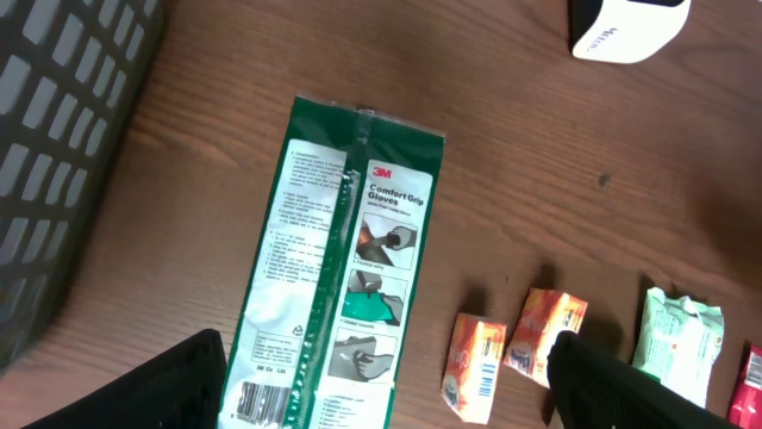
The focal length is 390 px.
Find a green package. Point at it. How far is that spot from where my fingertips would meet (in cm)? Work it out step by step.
Where the fingertips would meet: pixel (379, 352), depth: about 9.5 cm
Green package: pixel (684, 325), depth: about 35.5 cm
Forward = object depth - fingertip depth = 35.5 - 9.5 = 26.0 cm
Right of the fingertips: about 27.9 cm
Down from the fingertips: about 6.9 cm
Straight-line distance = sqrt(forward^2 + right^2 + down^2) = sqrt(26.0^2 + 27.9^2 + 6.9^2) = 38.8 cm
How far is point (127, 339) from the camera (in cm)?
29.7
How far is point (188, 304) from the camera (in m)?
0.307
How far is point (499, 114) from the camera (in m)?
0.373
